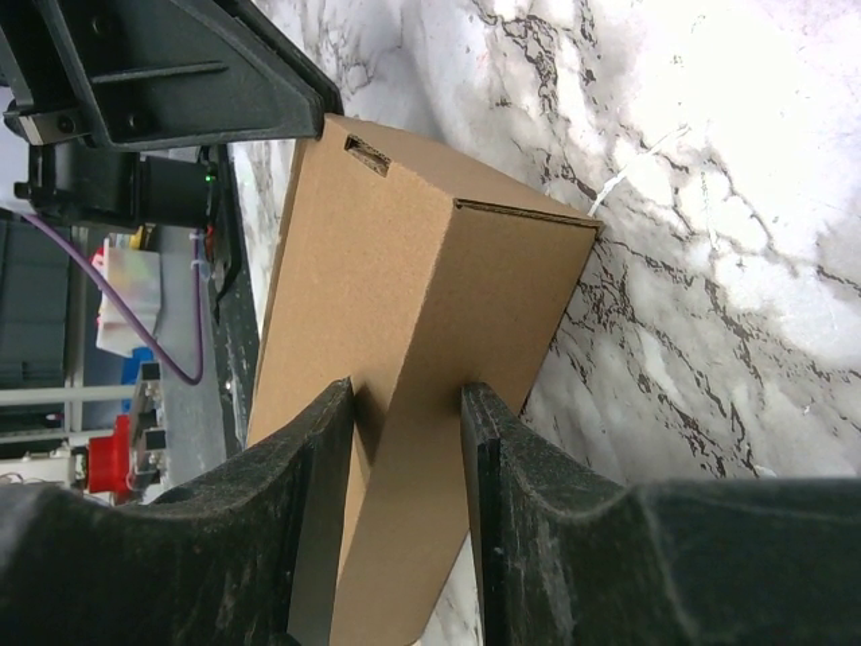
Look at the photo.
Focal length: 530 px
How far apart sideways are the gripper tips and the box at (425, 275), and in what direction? To line the gripper up with the box, it needs to move 0.2 inches to the right.
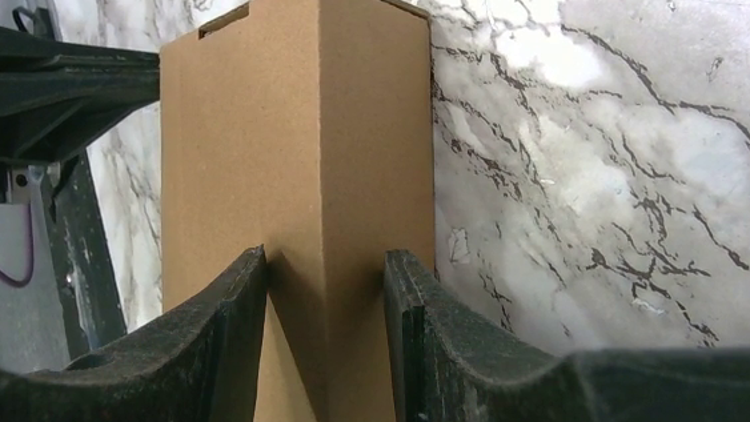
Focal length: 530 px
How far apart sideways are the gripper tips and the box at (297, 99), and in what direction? To line the gripper up with the box, it needs to move 0.3 inches to the left.
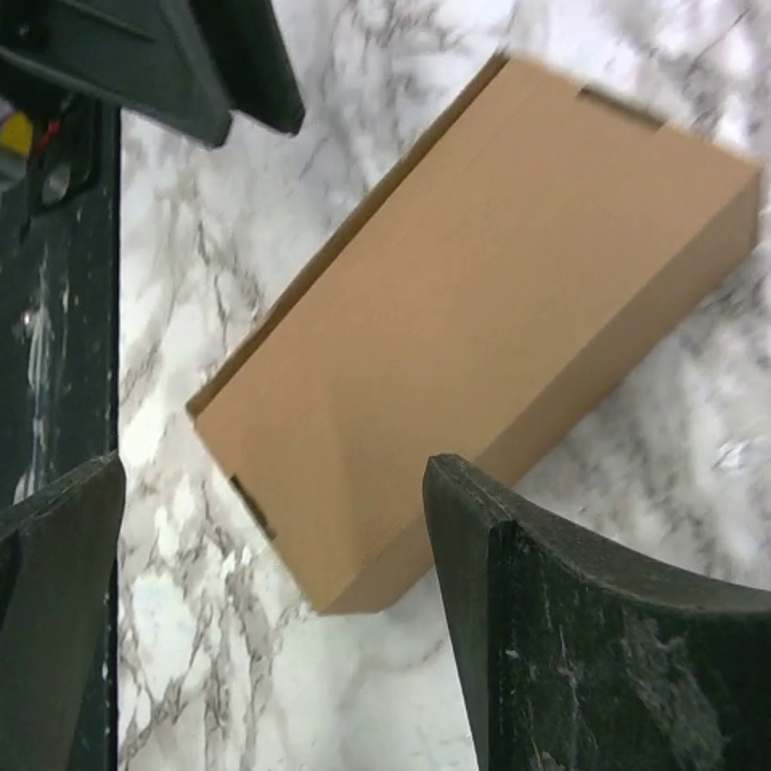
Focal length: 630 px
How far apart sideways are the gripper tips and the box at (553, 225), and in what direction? To line the gripper up with the box at (553, 225), it needs to move 3.3 inches to the right.
